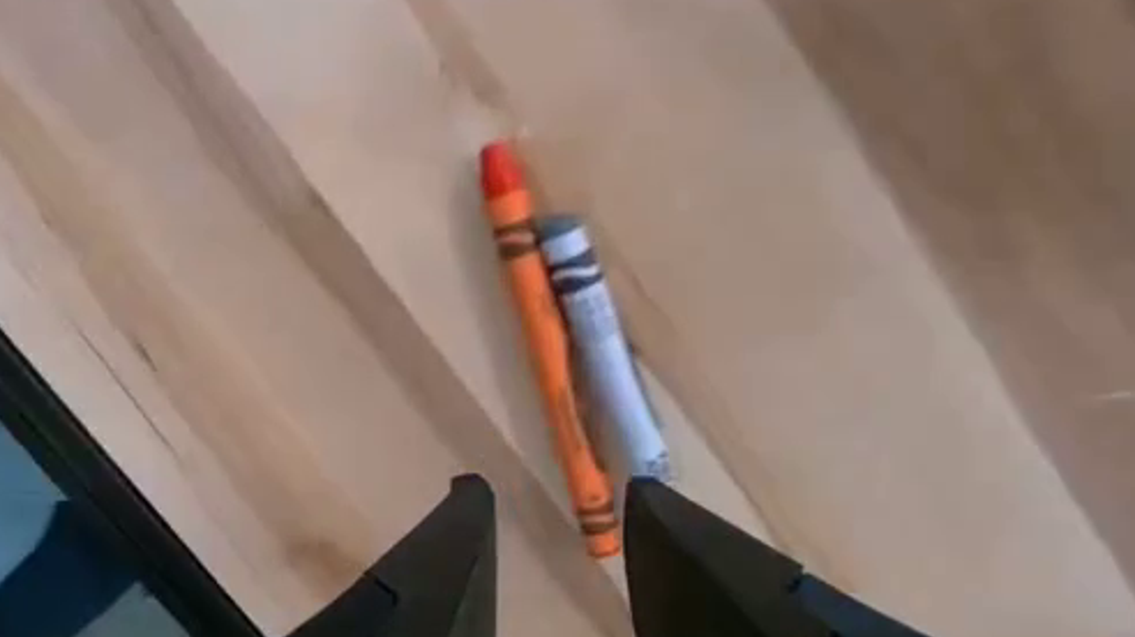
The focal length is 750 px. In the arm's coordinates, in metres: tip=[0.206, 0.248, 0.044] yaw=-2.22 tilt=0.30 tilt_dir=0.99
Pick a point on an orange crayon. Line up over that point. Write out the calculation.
Orange crayon: at (543, 347)
Where the gripper would land: (618, 396)
Gap right in the picture ≈ -0.015 m
Gap up in the picture ≈ 0.010 m
Picture right, in the arm's axes = (cos(yaw), sin(yaw)) = (cos(-2.22), sin(-2.22)) = (-0.605, -0.797)
Picture up, in the arm's axes = (-sin(yaw), cos(yaw)) = (0.797, -0.605)
Move = gap right × picture right + gap up × picture up = -0.015 × (-0.605, -0.797) + 0.010 × (0.797, -0.605) = (0.017, 0.006) m
New position = tip + move = (0.206, 0.248) + (0.017, 0.006) = (0.223, 0.254) m
Distance to move = √(0.017² + 0.006²) = 0.018 m
Already lined up (within 0.02 m)? 0.018 < 0.02, so yes
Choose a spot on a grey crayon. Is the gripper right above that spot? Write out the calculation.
Grey crayon: at (605, 347)
Where the gripper would land: (618, 396)
Gap right in the picture ≈ -0.003 m
Gap up in the picture ≈ 0.010 m
Picture right, in the arm's axes = (cos(yaw), sin(yaw)) = (cos(-2.22), sin(-2.22)) = (-0.605, -0.797)
Picture up, in the arm's axes = (-sin(yaw), cos(yaw)) = (0.797, -0.605)
Move = gap right × picture right + gap up × picture up = -0.003 × (-0.605, -0.797) + 0.010 × (0.797, -0.605) = (0.010, -0.004) m
New position = tip + move = (0.206, 0.248) + (0.010, -0.004) = (0.216, 0.244) m
Distance to move = √(0.010² + (-0.004)²) = 0.011 m
Lined up (within 0.02 m)? 0.011 < 0.02, so yes
